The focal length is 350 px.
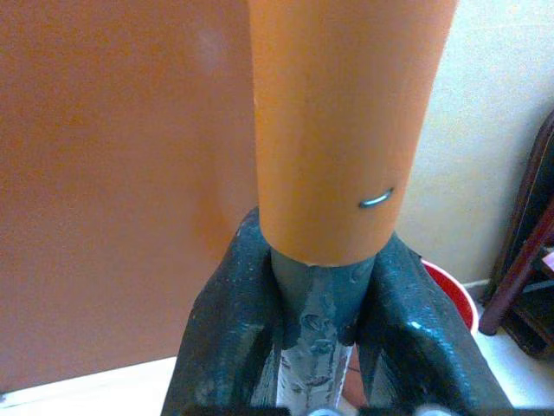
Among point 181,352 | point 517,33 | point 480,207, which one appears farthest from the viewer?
point 480,207

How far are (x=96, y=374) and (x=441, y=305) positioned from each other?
3.509ft

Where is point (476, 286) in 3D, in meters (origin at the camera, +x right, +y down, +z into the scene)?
(0.549, 0.218, 0.989)

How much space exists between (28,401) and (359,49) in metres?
1.148

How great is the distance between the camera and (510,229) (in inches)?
33.33

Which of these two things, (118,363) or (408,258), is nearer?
(408,258)

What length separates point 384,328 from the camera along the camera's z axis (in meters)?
0.063

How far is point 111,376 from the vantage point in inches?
35.75

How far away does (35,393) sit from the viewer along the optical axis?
0.883 meters

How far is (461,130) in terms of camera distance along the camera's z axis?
0.734m

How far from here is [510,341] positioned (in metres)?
0.945

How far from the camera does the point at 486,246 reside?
0.945m

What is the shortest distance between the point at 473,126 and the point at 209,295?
0.808 meters

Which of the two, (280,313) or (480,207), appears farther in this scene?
(480,207)

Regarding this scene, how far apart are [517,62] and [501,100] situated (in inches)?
2.87

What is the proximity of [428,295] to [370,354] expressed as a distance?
0.017 meters

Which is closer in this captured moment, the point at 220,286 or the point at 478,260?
the point at 220,286

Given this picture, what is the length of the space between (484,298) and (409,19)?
109.9 centimetres

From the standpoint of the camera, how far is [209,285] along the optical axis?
2.67 inches

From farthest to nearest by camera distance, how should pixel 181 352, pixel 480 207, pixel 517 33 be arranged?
pixel 480 207
pixel 517 33
pixel 181 352

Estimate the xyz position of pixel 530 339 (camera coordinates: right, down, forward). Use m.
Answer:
(0.622, 0.326, 0.881)

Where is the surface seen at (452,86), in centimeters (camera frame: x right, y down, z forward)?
(32.6, -23.2, 67.0)

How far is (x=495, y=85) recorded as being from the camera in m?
0.690
